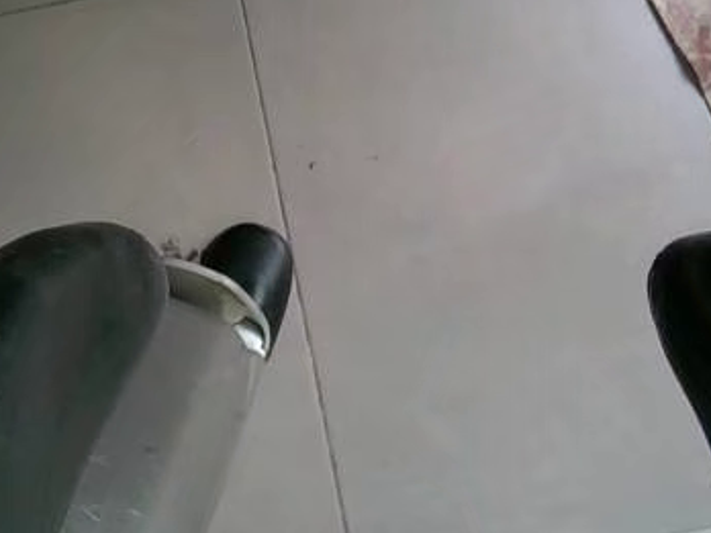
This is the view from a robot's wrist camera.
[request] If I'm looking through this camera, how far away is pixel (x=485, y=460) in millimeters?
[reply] 667
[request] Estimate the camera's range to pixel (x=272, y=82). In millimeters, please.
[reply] 643
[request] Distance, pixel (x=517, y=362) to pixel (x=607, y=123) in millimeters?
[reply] 202
